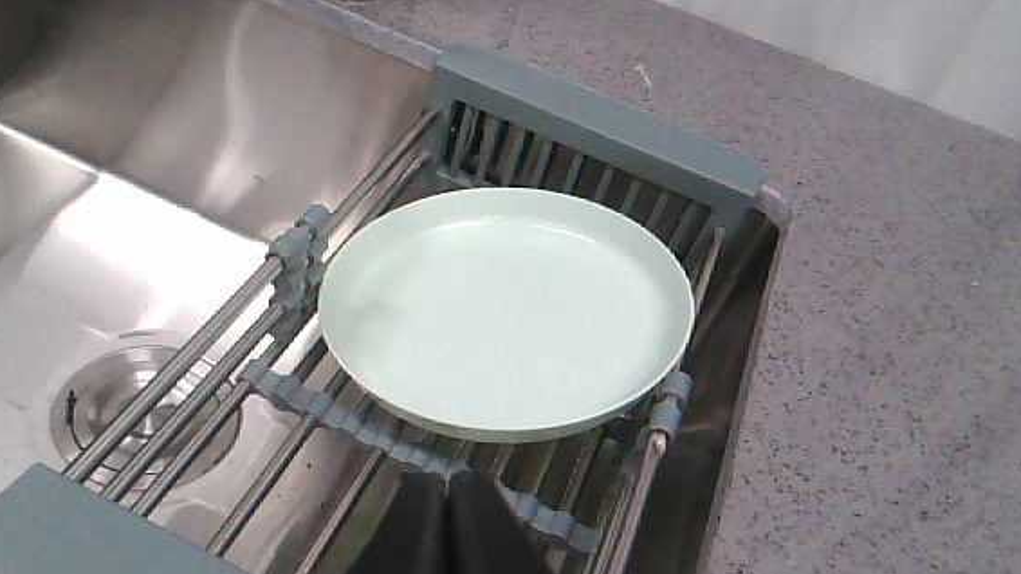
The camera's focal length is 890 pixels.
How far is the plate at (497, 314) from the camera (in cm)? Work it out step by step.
True span ≈ 17.6 cm
Endpoints: (320, 314), (693, 314)
Span in pixels = 693 - 320 = 373 px
Distance from the camera = focal length × true span / span in pixels = 890 × 17.6 / 373 = 42.0 cm
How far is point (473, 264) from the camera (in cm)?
48.1
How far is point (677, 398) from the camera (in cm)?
37.6
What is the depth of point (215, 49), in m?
0.575
